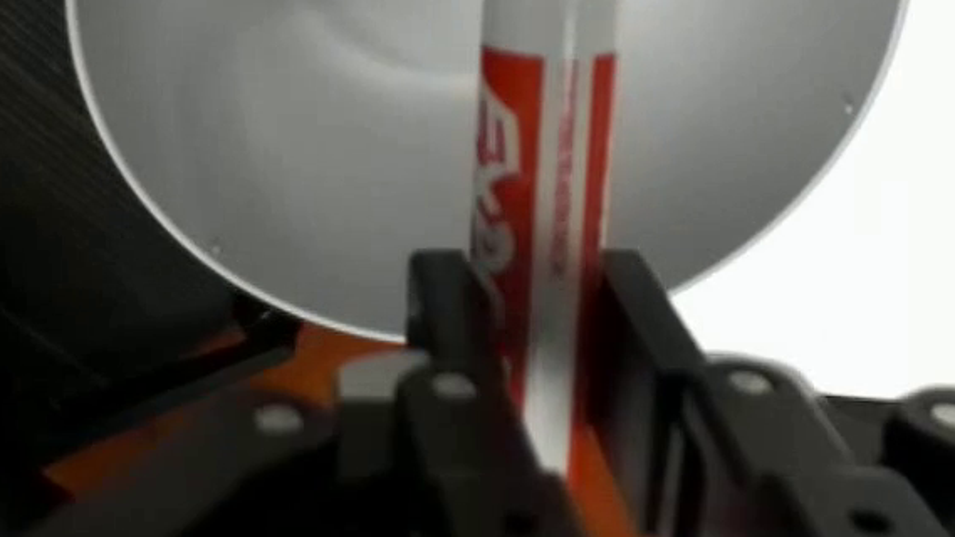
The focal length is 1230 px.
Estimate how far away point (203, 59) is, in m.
0.295
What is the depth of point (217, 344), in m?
1.306
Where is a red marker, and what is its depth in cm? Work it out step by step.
Location: (554, 10)
Edge pixels: (479, 78), (616, 89)
Size in the image = sqrt((616 - 479)^2 + (89 - 78)^2) = 137 px
True size: about 1.7 cm
Distance = focal length * true size / size in the image = 1230 * 1.7 / 137 = 15.3 cm
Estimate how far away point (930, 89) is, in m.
0.331
